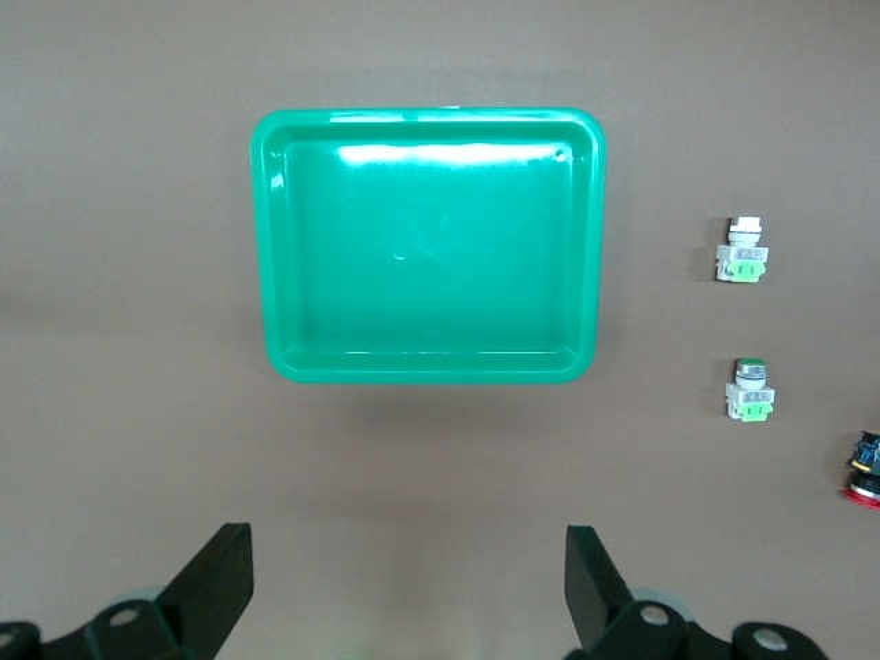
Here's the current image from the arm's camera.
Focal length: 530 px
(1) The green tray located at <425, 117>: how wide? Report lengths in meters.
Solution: about 0.333 m
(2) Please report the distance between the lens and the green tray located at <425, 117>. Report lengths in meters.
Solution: about 0.489 m
